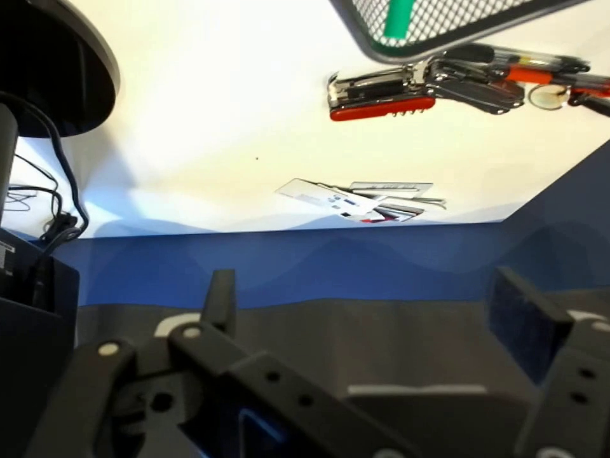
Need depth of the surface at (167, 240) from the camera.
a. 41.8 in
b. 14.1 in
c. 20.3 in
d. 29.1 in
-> d
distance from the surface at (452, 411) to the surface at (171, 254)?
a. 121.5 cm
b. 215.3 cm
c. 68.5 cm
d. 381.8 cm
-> c
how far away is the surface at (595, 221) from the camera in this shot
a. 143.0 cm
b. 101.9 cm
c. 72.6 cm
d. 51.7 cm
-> c
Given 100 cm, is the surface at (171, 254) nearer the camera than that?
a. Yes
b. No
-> a
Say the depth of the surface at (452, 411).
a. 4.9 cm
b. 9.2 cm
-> b
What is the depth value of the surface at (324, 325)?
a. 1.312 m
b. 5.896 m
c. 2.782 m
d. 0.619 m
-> d
